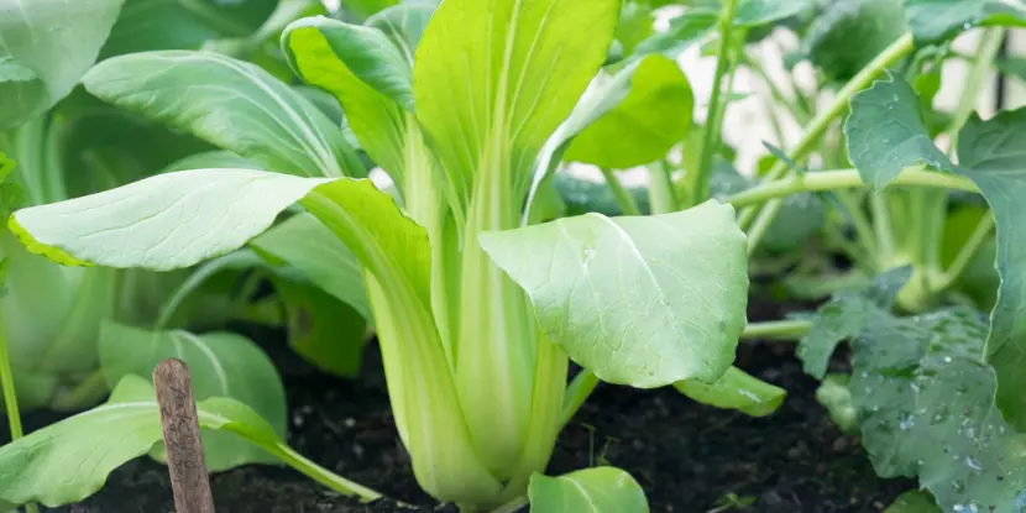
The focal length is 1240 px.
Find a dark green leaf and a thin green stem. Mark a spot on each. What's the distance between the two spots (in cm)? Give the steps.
Dark green leaf: pixel (226, 108), depth ≈ 49.9 cm
Thin green stem: pixel (843, 182), depth ≈ 54.4 cm
Gap in the image plane ≈ 26.2 cm
Depth gap = 54.4 - 49.9 = 4.5 cm
Straight-line distance = sqrt(gap in the image plane^2 + depth gap^2) = sqrt(26.2^2 + 4.5^2) = 26.6 cm
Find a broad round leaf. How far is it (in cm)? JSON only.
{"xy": [635, 289], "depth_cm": 39.8}
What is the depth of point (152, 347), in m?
0.583
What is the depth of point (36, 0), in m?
0.514
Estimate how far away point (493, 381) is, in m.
0.483
